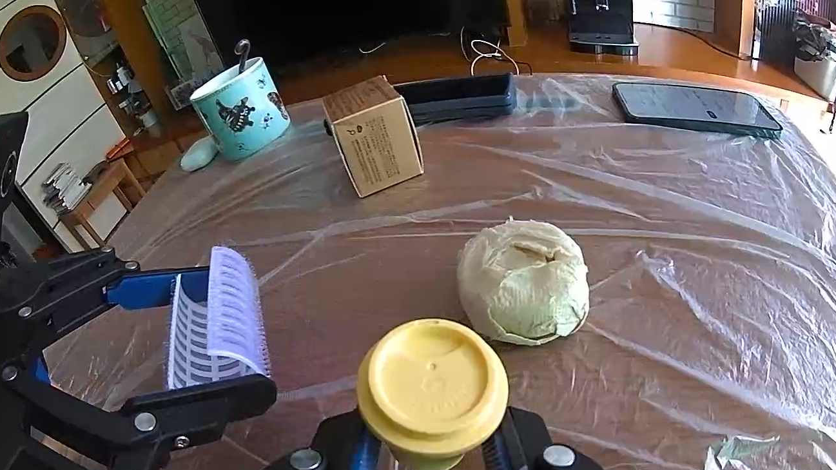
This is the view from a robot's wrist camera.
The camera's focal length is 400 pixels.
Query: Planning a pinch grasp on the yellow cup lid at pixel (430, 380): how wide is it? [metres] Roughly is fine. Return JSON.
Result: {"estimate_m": 0.04}
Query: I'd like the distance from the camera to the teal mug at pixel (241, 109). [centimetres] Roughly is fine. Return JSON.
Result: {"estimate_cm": 31}
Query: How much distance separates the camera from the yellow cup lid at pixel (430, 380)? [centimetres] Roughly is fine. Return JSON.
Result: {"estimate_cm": 9}
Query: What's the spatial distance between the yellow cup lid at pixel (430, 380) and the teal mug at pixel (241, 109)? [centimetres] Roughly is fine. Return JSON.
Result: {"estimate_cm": 34}
